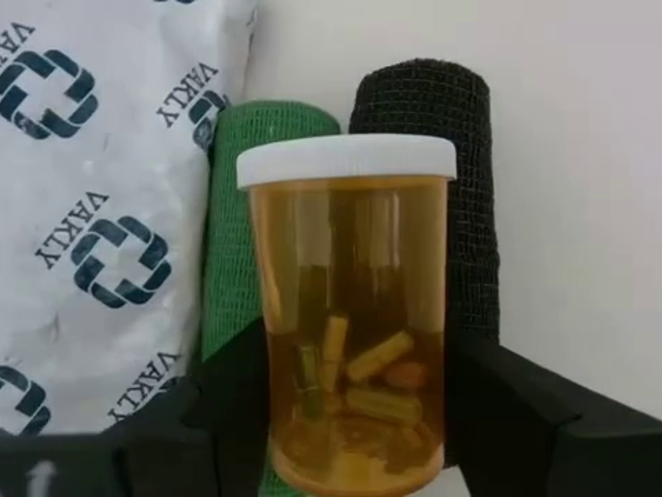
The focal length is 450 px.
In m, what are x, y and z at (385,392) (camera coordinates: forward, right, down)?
(0.081, 0.010, 0.026)

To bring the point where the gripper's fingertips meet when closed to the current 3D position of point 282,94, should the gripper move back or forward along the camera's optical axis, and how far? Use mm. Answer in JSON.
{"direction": "forward", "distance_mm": 33}

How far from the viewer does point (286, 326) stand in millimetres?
83

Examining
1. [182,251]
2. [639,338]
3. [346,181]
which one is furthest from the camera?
[639,338]

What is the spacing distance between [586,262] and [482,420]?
0.083 meters

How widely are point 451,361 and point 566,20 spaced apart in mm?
117

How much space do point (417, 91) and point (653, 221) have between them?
0.293 ft

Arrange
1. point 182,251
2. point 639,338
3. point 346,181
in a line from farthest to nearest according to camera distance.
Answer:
1. point 639,338
2. point 182,251
3. point 346,181

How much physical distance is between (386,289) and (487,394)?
0.025 meters

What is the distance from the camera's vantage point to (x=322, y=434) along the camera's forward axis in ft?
0.266

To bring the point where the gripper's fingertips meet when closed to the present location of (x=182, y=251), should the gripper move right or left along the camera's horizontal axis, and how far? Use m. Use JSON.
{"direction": "left", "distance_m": 0.043}

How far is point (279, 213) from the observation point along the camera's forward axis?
0.081m

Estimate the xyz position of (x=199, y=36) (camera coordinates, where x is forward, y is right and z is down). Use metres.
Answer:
(0.120, -0.036, -0.058)

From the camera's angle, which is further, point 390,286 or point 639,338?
point 639,338

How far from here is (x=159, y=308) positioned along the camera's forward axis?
0.116 meters

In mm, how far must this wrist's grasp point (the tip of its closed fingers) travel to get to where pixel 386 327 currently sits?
31

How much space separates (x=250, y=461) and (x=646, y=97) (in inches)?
5.97

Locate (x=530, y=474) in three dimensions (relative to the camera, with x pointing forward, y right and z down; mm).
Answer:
(67, 29, 33)

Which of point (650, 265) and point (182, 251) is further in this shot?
point (650, 265)

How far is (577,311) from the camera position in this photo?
0.140 m

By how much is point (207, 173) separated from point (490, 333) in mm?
82

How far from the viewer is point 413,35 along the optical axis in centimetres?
14.2

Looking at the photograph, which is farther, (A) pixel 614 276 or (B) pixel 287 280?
(A) pixel 614 276

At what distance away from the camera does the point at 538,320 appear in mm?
140

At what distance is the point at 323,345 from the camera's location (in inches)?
3.14

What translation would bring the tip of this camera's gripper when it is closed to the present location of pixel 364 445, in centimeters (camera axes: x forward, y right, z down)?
(-2.9, 0.2, 1.5)

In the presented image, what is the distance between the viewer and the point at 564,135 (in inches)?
5.54
